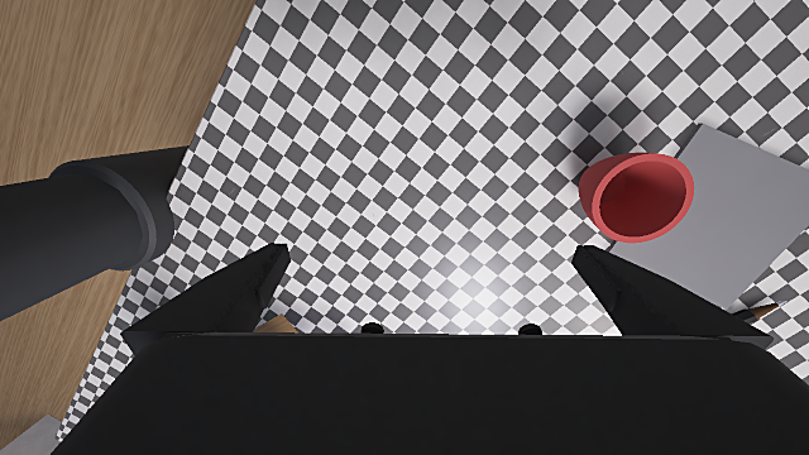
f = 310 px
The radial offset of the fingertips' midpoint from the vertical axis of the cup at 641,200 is 11.2 cm.
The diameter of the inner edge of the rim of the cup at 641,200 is 4.3 cm.
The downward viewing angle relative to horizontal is 69°.
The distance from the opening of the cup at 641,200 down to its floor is 4.0 cm.
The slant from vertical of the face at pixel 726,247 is 90°.
